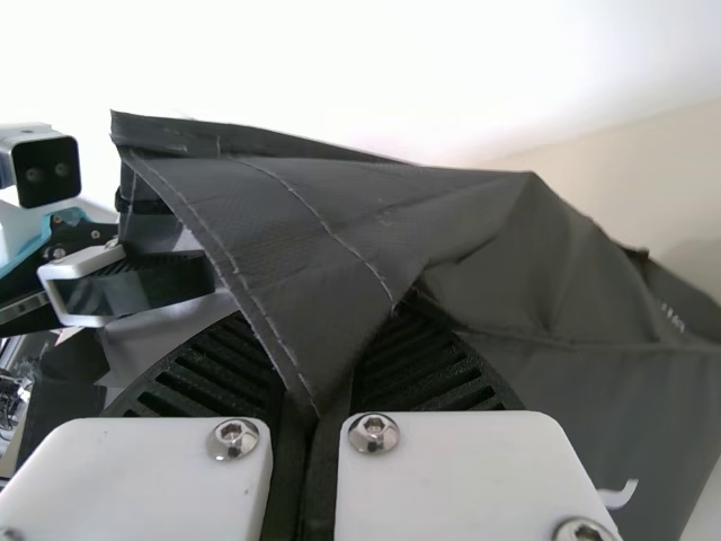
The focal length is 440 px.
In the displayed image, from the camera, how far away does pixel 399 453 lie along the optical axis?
0.211 ft

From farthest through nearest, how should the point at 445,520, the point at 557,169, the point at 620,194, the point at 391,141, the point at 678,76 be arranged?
the point at 391,141, the point at 557,169, the point at 620,194, the point at 678,76, the point at 445,520

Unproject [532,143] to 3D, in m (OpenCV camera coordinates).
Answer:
(0.209, -0.154, 0.539)

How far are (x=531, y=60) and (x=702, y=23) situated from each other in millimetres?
130

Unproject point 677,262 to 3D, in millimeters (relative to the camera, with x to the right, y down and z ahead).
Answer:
(270, -7, 374)

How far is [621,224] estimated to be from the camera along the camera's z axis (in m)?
0.43

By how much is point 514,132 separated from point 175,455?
55.0cm

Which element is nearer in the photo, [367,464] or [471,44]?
[367,464]

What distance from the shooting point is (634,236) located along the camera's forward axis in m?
0.41

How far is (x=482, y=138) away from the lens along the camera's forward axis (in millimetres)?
565

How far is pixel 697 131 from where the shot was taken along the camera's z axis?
40.5cm

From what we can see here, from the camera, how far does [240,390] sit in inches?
3.17

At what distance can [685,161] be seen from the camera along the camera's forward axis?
40.3 cm

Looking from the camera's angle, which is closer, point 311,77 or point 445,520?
point 445,520

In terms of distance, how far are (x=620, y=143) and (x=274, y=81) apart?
0.43 m

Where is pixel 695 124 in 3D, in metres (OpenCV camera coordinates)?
(0.313, -0.136, 0.409)

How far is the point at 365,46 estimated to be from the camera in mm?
484

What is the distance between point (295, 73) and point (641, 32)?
14.77 inches

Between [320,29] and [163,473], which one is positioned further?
[320,29]

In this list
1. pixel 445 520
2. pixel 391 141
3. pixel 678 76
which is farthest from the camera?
pixel 391 141

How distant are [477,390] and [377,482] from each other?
30 millimetres

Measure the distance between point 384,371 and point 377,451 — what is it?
0.083 feet

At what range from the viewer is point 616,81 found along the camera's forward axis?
0.41 meters
